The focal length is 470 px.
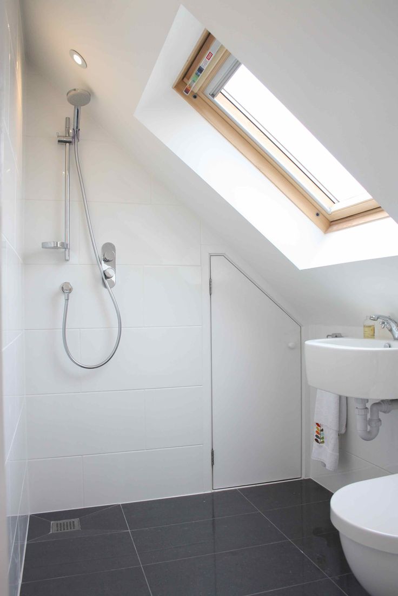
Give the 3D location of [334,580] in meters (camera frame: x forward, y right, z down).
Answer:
(1.81, 0.52, 1.08)

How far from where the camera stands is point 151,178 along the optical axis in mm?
2645

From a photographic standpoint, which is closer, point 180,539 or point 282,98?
point 282,98

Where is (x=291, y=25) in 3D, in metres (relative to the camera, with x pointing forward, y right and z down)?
(1.20, 0.23, -0.69)

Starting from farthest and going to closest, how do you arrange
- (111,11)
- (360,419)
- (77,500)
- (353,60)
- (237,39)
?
(77,500)
(360,419)
(111,11)
(237,39)
(353,60)

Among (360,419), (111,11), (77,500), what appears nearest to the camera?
(111,11)

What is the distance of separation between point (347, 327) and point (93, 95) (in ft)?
5.69

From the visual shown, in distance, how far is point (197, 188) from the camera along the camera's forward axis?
7.84 ft

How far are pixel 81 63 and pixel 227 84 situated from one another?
65 centimetres

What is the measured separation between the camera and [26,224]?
246 centimetres

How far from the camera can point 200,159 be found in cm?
224

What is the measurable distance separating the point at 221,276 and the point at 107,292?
0.66 metres

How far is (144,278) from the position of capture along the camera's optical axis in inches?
104

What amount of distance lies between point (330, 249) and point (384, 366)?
0.68 m

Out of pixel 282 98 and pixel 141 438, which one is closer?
pixel 282 98

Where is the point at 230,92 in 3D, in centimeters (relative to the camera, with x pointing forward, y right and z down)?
(214, 14, -93)

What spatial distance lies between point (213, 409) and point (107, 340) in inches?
28.6

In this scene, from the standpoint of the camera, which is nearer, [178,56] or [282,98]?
[282,98]

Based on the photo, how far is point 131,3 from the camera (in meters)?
1.54

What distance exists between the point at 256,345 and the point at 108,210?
1.15 metres

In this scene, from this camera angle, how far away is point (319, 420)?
250 cm

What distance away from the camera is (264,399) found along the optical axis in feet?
9.26

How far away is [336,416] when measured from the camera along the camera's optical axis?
94.6 inches
